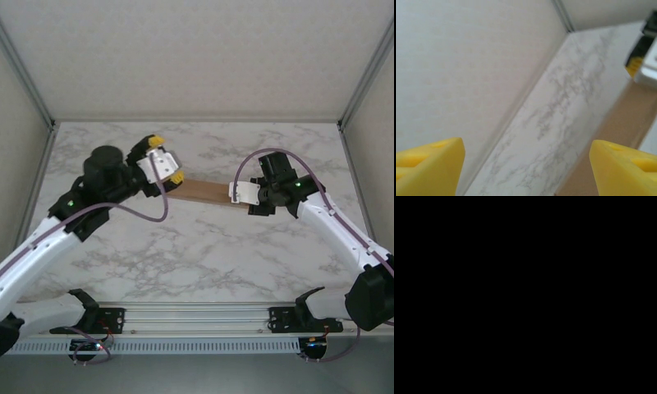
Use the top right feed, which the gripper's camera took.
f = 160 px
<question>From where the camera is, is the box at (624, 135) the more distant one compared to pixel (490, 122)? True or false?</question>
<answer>false</answer>
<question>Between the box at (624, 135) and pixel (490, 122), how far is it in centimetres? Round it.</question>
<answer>Best guess: 51 cm.</answer>
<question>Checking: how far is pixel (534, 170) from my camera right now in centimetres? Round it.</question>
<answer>Somewhere near 48 cm.</answer>
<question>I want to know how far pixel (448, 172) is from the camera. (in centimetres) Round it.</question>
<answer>Depth: 8 cm.</answer>
